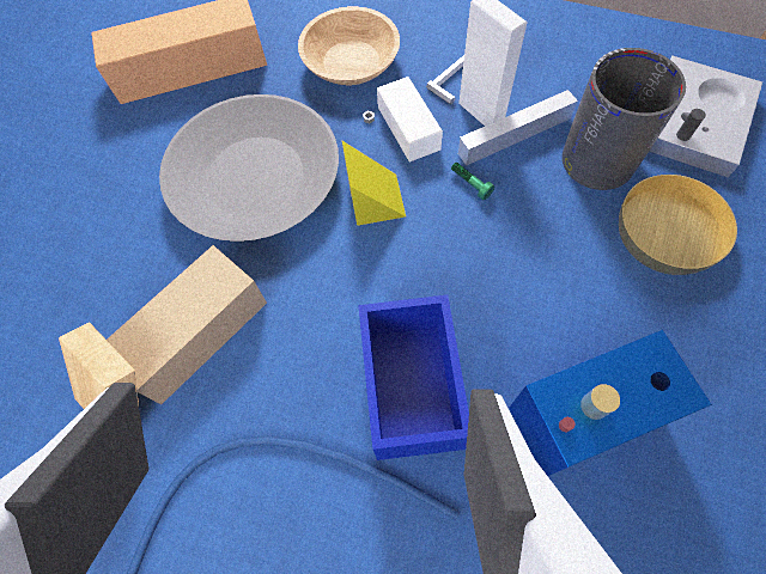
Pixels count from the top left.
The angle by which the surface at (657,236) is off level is 0 deg.
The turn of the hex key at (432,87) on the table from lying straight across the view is 46 deg.
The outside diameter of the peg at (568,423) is 0.3 inches.
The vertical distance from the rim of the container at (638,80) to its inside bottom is 3.5 inches.
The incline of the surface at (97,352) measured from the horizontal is 26 deg.
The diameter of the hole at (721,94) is 1.6 inches.
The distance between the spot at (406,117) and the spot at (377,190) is 3.1 inches.
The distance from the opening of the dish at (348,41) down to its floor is 0.9 inches.
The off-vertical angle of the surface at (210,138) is 58 deg.
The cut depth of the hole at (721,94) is 0.3 inches.
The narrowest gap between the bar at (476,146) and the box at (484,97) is 0.3 inches.
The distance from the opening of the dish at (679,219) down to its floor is 0.6 inches.
